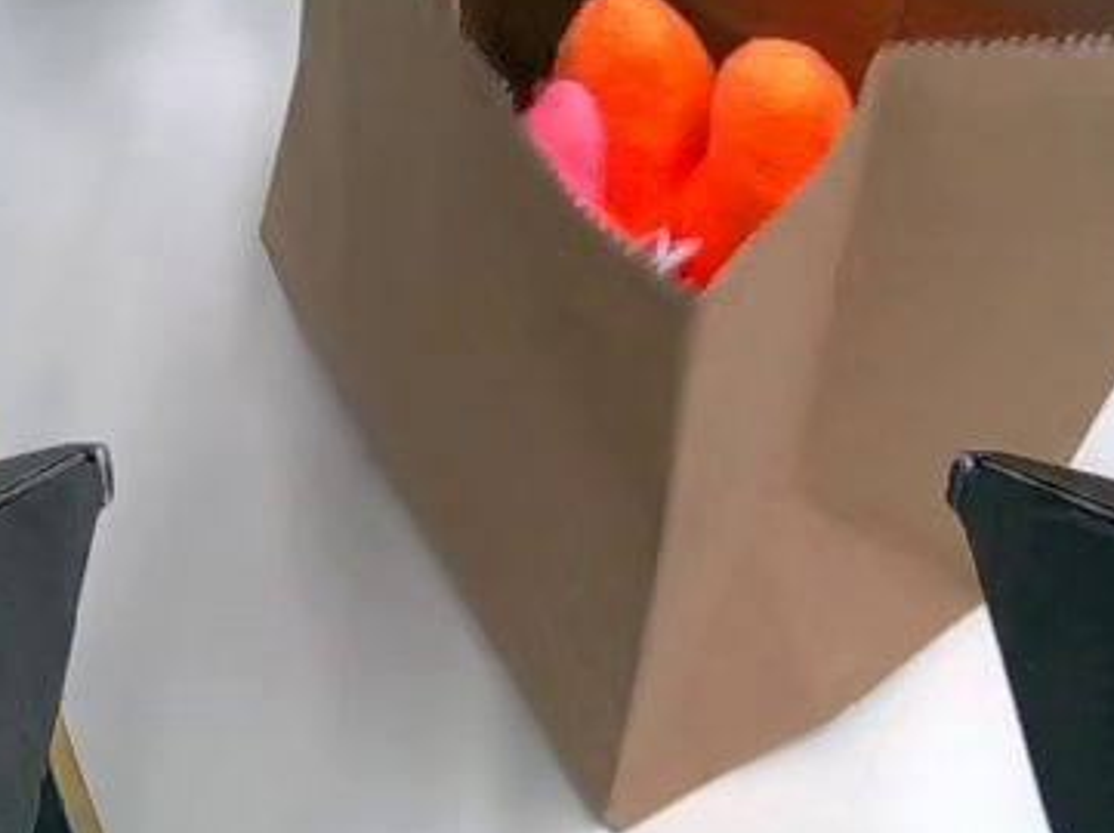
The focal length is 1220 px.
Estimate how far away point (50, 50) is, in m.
0.408
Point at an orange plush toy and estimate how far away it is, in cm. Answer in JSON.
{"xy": [634, 50], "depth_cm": 25.0}
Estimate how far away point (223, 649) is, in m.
0.260
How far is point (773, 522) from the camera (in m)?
0.187
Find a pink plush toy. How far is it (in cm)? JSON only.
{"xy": [566, 124], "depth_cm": 25.0}
